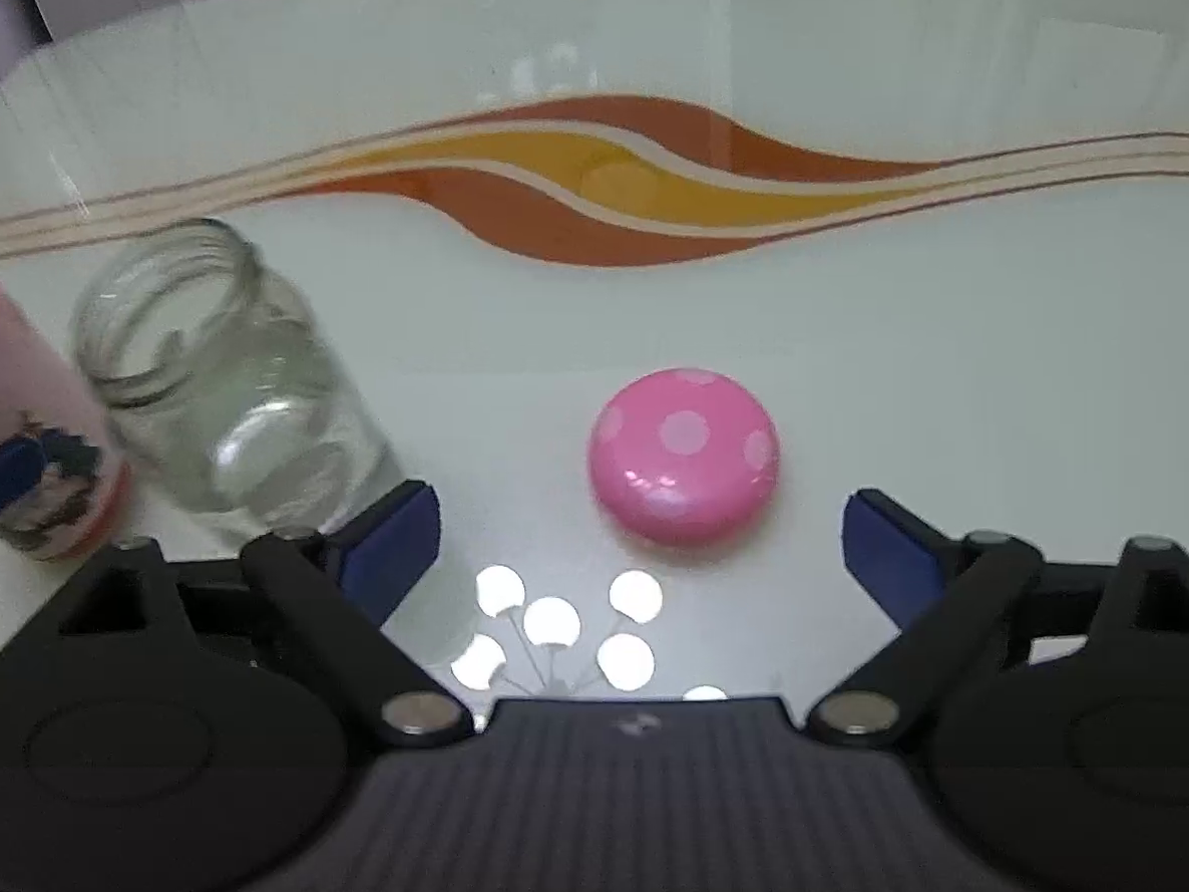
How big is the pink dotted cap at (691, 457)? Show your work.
Actual size: about 6.3 cm
Endpoints: (587, 457), (778, 457)
Size in the image = 778 - 587 = 191 px
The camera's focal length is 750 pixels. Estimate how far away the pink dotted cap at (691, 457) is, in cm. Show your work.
Distance from the camera = focal length * actual size / size in the image = 750 * 6.3 / 191 = 24.7 cm
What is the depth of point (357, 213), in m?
0.350
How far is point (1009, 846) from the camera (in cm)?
3.8
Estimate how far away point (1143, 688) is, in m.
0.052
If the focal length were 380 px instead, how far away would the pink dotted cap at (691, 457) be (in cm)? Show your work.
Distance from the camera = focal length * actual size / size in the image = 380 * 6.3 / 191 = 12.5 cm
